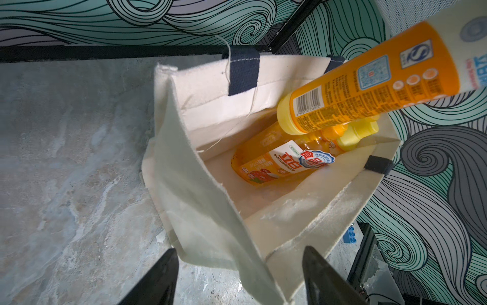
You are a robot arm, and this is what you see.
Operator: Distance between end-effector fingertips and the yellow cap located at (362, 128)?
Robot: about 28.5 cm
Operator: How far must the fingertips go to be at the yellow bottle located at (307, 151)?
Robot: about 19.2 cm
Operator: Left/right offset of the bag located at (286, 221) with respect to the end effector?
Robot: 4.8 cm to the right
Operator: What's the along-axis gap between the gripper tips and the bag?
Robot: about 6.7 cm
